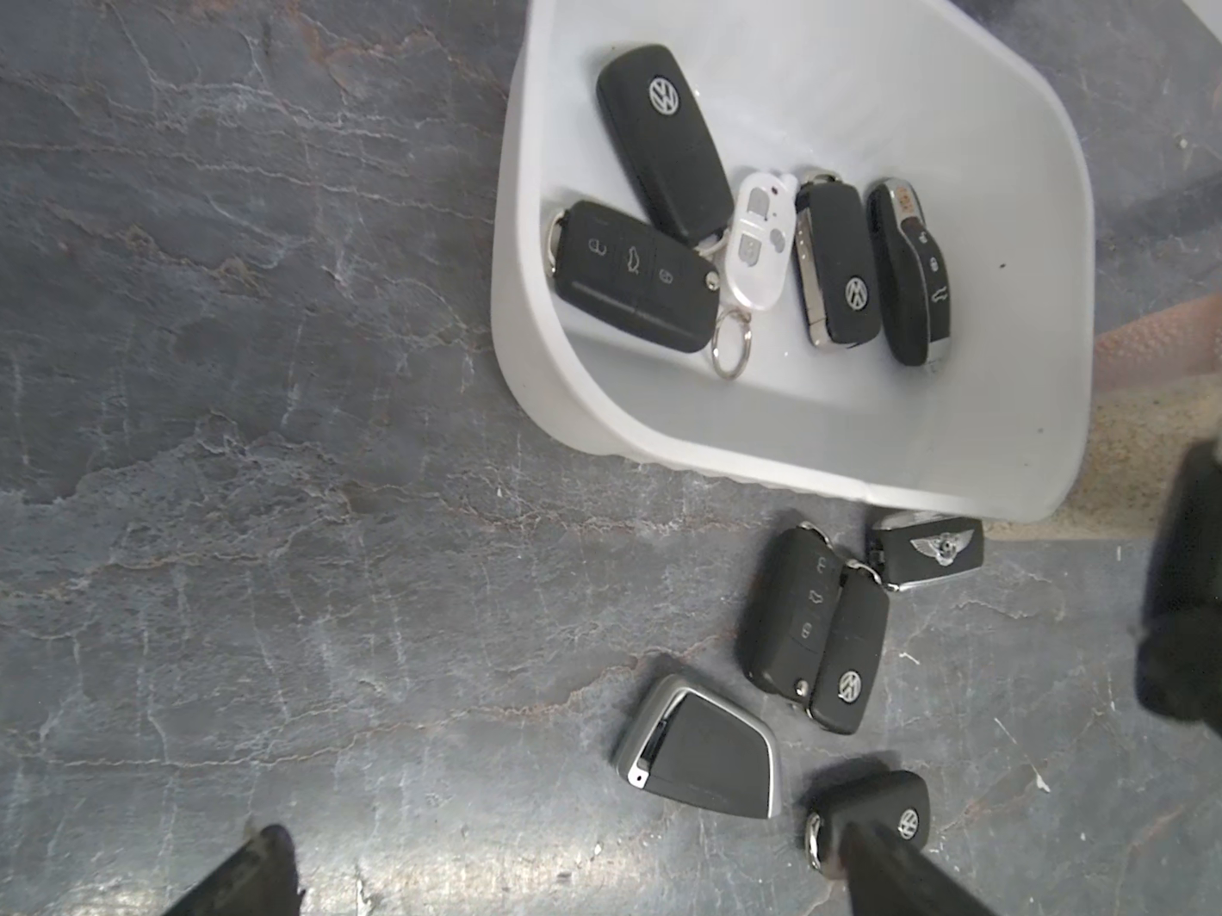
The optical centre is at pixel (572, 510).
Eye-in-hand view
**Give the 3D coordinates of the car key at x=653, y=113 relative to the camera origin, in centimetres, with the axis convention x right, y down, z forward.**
[3.0, -13.4, 20.3]

